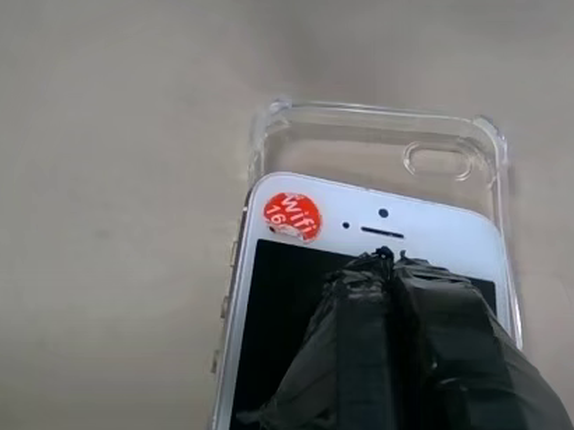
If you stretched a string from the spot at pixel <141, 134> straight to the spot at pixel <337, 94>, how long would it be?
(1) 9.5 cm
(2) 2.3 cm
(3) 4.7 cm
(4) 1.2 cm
3

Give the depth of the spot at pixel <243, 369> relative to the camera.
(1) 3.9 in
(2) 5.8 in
1

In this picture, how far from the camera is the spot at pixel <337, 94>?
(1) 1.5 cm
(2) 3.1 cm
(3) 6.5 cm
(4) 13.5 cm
4

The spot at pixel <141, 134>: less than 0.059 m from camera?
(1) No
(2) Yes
1

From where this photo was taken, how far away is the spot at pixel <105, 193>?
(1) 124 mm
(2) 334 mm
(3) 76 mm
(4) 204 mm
1

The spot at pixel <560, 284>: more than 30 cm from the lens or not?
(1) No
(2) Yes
1

